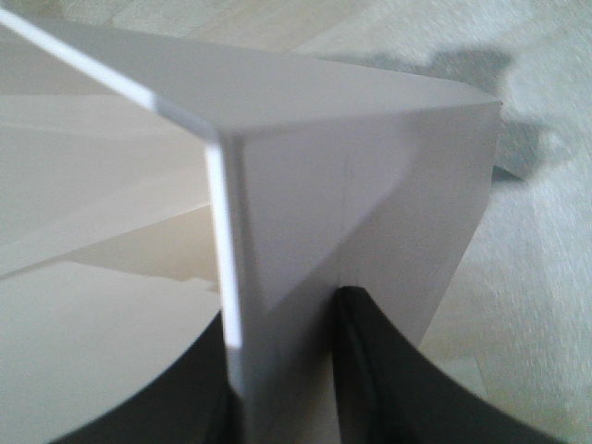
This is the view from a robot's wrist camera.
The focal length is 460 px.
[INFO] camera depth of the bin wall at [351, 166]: 0.095 m
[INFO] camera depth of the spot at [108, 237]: 0.423 m
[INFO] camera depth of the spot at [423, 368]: 0.075 m
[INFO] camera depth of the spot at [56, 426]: 0.253 m
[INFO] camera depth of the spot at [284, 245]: 0.080 m
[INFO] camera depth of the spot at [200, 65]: 0.097 m
